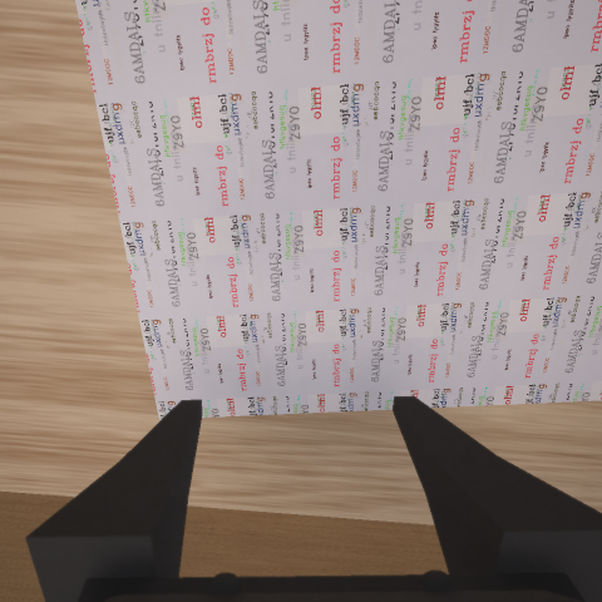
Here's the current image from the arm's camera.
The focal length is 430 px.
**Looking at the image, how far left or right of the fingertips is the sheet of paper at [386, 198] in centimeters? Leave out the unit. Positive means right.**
4.5

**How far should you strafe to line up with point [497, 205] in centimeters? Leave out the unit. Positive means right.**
9.5

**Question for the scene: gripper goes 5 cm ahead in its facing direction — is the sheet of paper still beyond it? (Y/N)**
Y

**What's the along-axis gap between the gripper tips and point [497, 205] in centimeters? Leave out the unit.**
8.3

